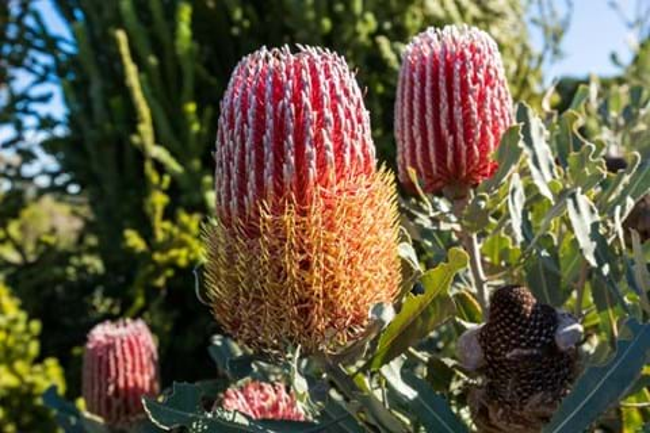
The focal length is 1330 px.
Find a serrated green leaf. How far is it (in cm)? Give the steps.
Location: (420, 310)
Opposite edges: (375, 368), (466, 253)
Apparent size = sqrt((466 - 375)^2 + (368 - 253)^2) = 147 px
True size: about 6.4 cm
Distance from the camera = focal length * true size / apparent size = 1330 * 6.4 / 147 = 57.9 cm
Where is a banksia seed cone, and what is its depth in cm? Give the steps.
Location: (298, 204)
Opposite edges: (285, 48), (306, 351)
Apparent size = sqrt((306 - 285)^2 + (351 - 48)^2) = 304 px
True size: about 12.7 cm
Distance from the camera = focal length * true size / apparent size = 1330 * 12.7 / 304 = 55.6 cm
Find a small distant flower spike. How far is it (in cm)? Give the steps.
Location: (450, 108)
Opposite edges: (440, 191), (459, 26)
Apparent size = sqrt((459 - 440)^2 + (191 - 26)^2) = 166 px
True size: about 8.0 cm
Distance from the camera = focal length * true size / apparent size = 1330 * 8.0 / 166 = 64.1 cm
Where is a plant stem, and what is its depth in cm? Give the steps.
Location: (471, 251)
Opposite edges: (458, 198), (486, 317)
Apparent size = sqrt((486 - 458)^2 + (317 - 198)^2) = 122 px
True size: about 6.1 cm
Distance from the camera = focal length * true size / apparent size = 1330 * 6.1 / 122 = 66.5 cm
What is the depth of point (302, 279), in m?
0.552
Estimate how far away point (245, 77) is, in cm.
56.4
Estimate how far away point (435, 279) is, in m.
0.581
